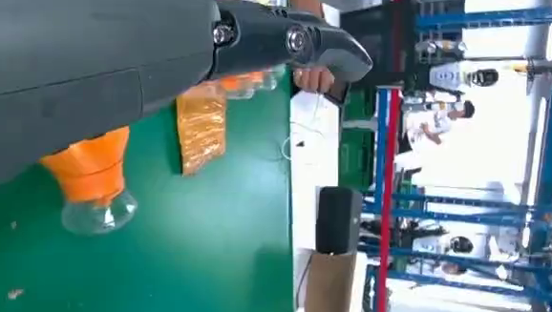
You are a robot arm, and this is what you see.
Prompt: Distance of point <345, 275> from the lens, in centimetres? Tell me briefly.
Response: From the lens, point <345, 275> is about 104.0 cm away.

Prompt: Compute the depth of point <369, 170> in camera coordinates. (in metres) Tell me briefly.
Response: Relative to the camera, point <369, 170> sits at a depth of 2.553 m.

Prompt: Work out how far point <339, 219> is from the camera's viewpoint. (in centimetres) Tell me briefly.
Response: Point <339, 219> has a depth from the camera of 120.0 cm.

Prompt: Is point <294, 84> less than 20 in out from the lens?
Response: no

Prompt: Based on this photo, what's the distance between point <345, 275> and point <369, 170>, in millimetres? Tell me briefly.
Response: The 3D distance between point <345, 275> and point <369, 170> comes to 1579 mm.

